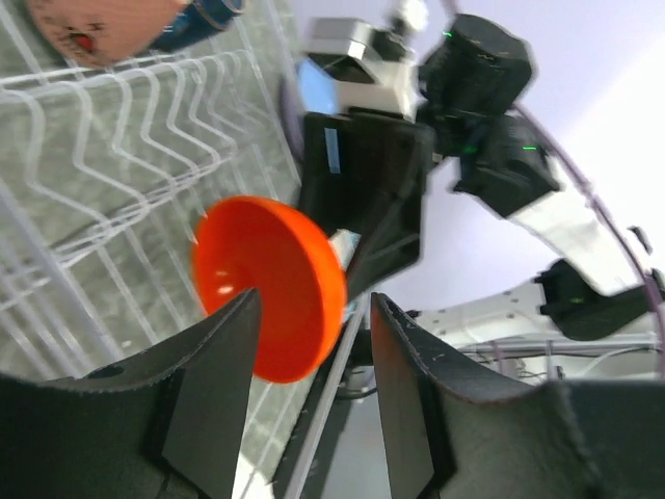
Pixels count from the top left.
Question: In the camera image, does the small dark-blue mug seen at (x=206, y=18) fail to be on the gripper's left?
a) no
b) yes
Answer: a

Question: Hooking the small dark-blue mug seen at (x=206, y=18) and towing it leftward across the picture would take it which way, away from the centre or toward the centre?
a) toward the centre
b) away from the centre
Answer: b

